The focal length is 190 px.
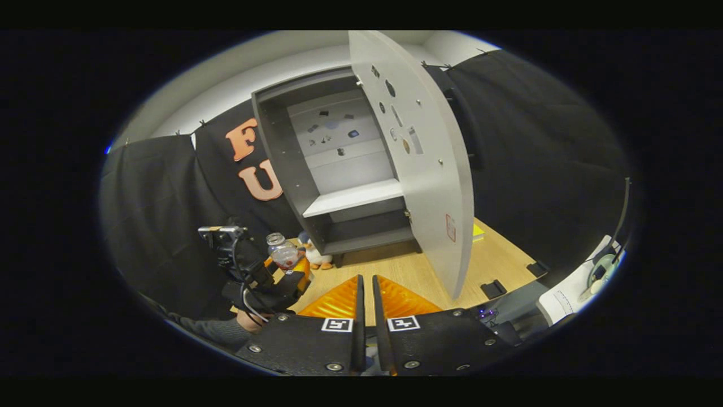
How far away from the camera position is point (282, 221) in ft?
3.904

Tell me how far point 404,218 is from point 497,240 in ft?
1.571

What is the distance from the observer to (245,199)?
1.052 meters

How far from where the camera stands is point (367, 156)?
87.8 cm

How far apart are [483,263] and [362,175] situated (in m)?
0.729

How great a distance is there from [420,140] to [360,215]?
818 mm

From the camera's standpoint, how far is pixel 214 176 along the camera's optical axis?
36.02 inches

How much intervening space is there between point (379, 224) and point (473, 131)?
968mm

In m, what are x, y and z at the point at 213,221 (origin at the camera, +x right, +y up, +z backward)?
(-1.095, -0.115, -0.981)

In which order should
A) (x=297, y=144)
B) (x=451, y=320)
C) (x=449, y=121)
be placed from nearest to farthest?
(x=451, y=320) < (x=449, y=121) < (x=297, y=144)

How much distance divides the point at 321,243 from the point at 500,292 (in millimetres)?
730

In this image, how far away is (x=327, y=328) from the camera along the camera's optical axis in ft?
0.221

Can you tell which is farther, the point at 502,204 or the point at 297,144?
the point at 502,204

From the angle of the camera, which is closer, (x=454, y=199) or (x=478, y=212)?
(x=454, y=199)

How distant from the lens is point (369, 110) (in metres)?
0.788

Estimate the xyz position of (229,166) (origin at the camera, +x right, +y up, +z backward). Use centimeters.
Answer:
(-90.6, 32.0, -93.9)

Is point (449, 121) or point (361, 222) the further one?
point (361, 222)

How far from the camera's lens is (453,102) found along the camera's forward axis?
0.890 m

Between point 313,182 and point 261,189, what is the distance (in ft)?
1.517

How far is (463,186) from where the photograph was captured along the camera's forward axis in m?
0.171

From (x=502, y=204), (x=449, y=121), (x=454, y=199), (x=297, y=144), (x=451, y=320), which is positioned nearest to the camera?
(x=451, y=320)

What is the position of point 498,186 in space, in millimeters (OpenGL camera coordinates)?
(1001, 177, -1036)

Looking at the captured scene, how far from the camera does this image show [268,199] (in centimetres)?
110.7
